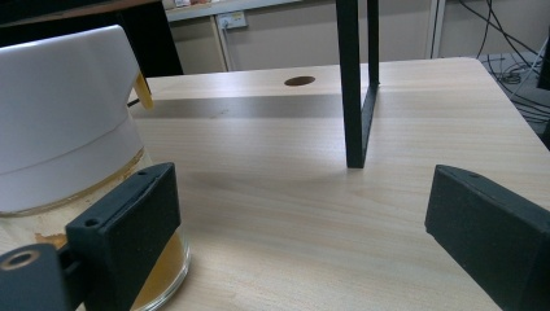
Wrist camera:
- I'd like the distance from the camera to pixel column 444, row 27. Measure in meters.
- approximately 1.237m
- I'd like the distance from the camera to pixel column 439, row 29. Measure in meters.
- approximately 1.241m
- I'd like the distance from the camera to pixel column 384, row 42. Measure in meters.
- approximately 1.341m
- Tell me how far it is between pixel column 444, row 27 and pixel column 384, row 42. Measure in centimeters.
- approximately 24.9cm
